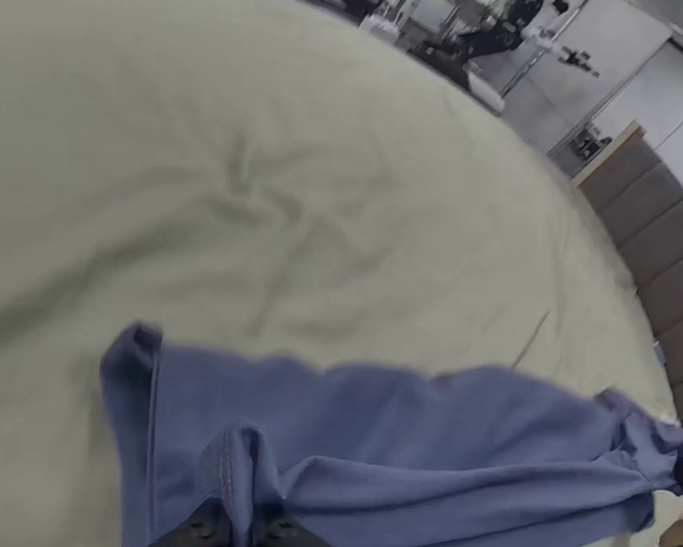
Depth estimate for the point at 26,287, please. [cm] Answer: 13.6
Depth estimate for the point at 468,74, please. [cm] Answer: 241.1
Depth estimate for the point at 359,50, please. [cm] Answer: 71.5
